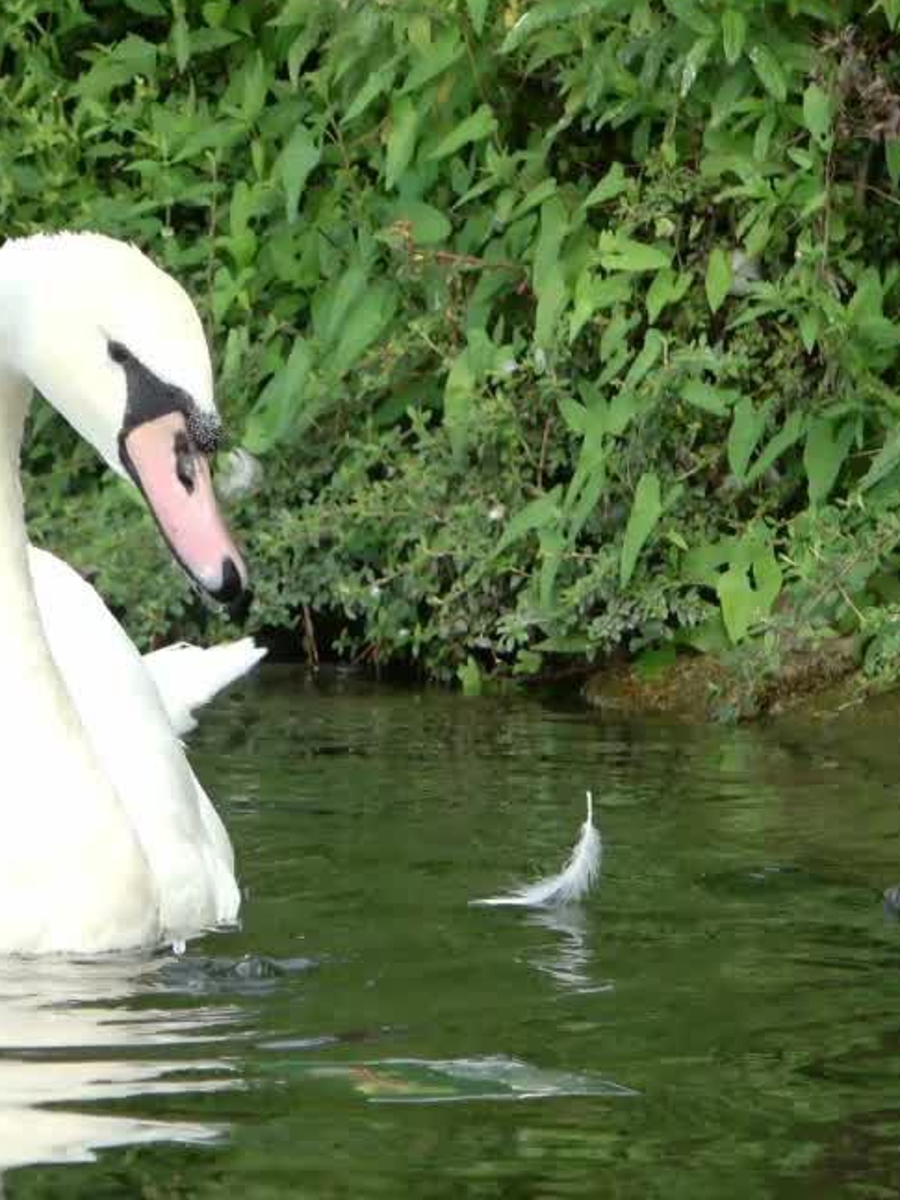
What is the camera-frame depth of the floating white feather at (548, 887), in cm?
1097.7
